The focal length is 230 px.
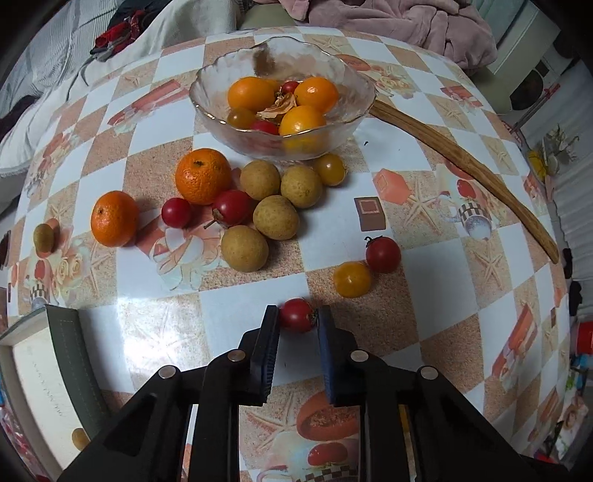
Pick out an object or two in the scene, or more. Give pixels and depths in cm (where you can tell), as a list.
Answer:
- yellow tomato (352, 279): 12.1 cm
- red cherry tomato (296, 315): 11.3 cm
- long curved wooden stick (467, 164): 16.8 cm
- glass bowl (355, 88)

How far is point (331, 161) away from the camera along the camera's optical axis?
0.14m

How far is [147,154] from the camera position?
150mm

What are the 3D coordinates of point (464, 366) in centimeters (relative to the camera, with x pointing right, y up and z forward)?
(13.0, -8.9, 12.8)

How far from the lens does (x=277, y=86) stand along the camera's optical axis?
0.500 feet

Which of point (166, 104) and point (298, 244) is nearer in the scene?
point (298, 244)

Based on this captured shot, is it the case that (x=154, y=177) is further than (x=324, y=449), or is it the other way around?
(x=154, y=177)

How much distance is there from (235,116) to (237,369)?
155 mm

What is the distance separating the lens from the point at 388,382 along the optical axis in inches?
2.42

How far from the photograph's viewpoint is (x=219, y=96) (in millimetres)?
143

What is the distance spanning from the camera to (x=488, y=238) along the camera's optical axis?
0.16 m

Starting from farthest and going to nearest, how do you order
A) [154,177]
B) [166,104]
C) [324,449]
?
[166,104] → [154,177] → [324,449]

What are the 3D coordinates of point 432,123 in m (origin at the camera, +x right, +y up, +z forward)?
(0.147, 0.142, 0.190)

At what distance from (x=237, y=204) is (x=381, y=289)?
0.10 meters

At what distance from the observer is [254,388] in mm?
67

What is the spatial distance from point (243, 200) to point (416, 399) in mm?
127

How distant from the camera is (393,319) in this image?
0.13 meters

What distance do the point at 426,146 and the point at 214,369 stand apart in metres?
0.23
